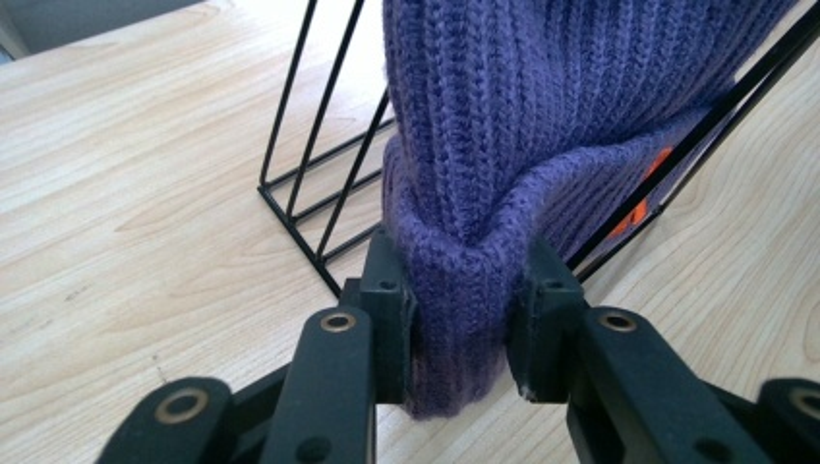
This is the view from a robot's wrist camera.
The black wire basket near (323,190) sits 25.3 centimeters from the camera.
